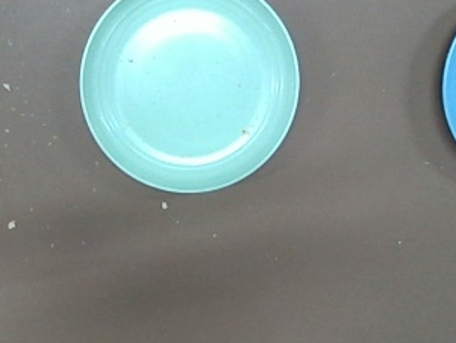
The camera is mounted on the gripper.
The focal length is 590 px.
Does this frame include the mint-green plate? Yes.
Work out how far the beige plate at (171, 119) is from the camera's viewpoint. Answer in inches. I can't find the beige plate in this picture.
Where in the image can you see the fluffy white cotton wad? I don't see a fluffy white cotton wad.
